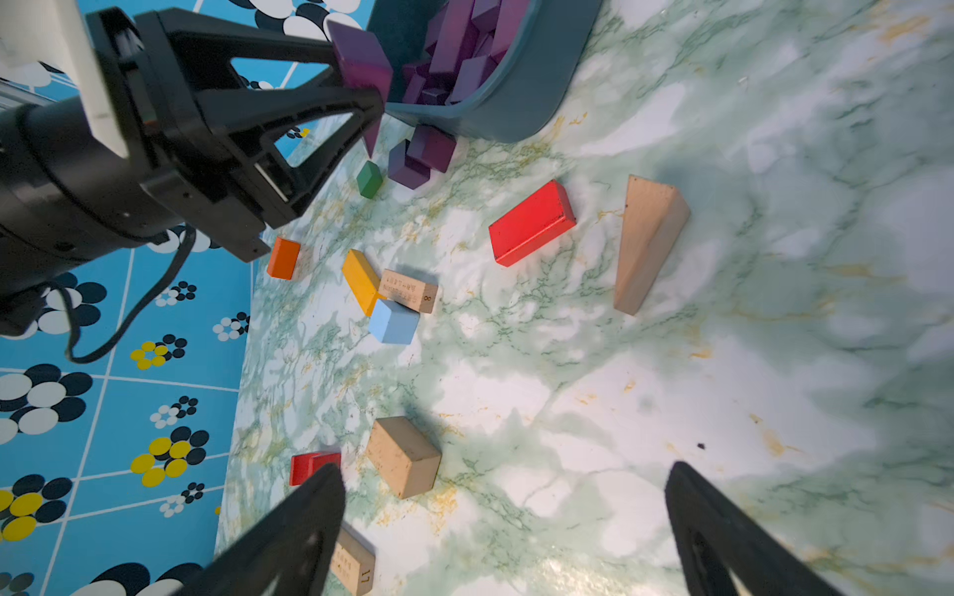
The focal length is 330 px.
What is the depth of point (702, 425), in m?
0.155
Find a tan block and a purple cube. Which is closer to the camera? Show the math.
Tan block: pixel (402, 454), depth ~ 24.1 cm
Purple cube: pixel (432, 147), depth ~ 29.4 cm
Compare the depths: 24.1 < 29.4
Closer: tan block
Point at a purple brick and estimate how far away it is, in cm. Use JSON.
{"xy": [409, 172], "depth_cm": 31.6}
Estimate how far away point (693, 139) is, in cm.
18.0
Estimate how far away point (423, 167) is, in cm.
32.3
